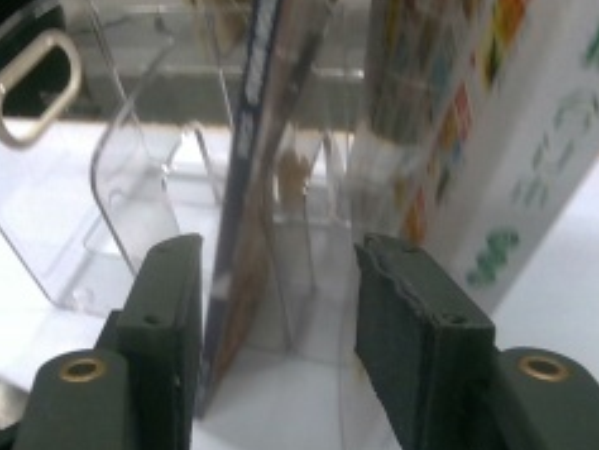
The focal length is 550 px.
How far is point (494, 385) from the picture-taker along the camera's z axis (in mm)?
72

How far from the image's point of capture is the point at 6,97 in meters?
0.289

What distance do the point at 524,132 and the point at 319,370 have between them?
7.94 inches

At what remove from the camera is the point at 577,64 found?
9.8 cm

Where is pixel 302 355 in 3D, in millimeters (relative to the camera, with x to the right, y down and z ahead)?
(1, 69, 291)

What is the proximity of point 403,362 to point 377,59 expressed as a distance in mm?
232

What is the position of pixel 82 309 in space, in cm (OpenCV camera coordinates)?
(-13.4, 5.2, 32.5)

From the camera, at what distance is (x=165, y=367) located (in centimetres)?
7.0

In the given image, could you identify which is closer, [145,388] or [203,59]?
[145,388]

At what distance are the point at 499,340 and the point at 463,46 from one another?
0.180 metres

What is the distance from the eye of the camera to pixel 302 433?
262mm

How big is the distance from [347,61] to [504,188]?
215mm

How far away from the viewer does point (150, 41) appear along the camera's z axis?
0.334 metres

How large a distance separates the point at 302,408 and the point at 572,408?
22.2cm

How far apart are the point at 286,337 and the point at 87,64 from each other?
21.2 centimetres

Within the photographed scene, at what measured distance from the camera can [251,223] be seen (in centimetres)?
16.7

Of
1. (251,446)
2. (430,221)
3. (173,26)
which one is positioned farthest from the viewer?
(173,26)

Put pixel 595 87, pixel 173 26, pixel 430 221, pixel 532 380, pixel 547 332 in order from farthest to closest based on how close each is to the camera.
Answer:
1. pixel 173 26
2. pixel 547 332
3. pixel 430 221
4. pixel 595 87
5. pixel 532 380

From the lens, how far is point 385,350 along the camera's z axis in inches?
3.48

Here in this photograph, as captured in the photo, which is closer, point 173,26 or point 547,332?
point 547,332

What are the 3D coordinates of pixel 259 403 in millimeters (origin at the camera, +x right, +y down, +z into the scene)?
(-21, 90, 275)

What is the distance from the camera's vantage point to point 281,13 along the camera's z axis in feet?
0.364

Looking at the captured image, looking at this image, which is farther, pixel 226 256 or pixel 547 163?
pixel 226 256
